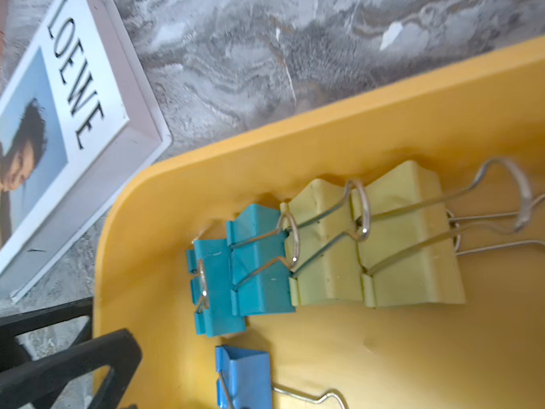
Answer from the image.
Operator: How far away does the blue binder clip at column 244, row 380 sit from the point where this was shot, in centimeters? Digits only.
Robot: 16.4
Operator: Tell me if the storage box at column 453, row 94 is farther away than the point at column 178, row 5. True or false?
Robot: False.
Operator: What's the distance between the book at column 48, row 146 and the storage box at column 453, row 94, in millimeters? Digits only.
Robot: 264
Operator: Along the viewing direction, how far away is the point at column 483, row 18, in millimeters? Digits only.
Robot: 171
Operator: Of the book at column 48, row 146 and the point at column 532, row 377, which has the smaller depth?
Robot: point at column 532, row 377
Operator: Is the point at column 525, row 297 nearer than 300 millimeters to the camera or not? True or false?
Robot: True.
